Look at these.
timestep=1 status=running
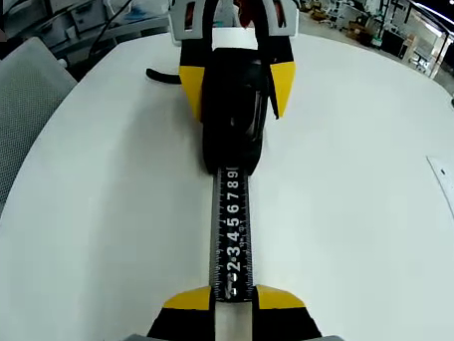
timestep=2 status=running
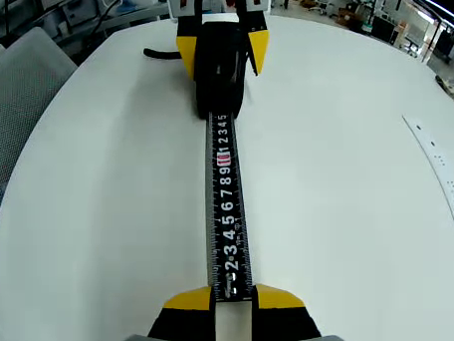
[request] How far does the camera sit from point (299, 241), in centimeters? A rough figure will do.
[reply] The depth is 14 cm.
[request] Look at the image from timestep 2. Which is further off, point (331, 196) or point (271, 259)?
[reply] My answer is point (331, 196).
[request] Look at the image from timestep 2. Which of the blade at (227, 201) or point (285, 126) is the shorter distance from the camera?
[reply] The blade at (227, 201) is closer to the camera.
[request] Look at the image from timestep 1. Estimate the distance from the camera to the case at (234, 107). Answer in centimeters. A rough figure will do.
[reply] Looks like 13 cm.
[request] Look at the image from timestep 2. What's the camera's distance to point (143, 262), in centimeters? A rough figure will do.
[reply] Roughly 13 cm.
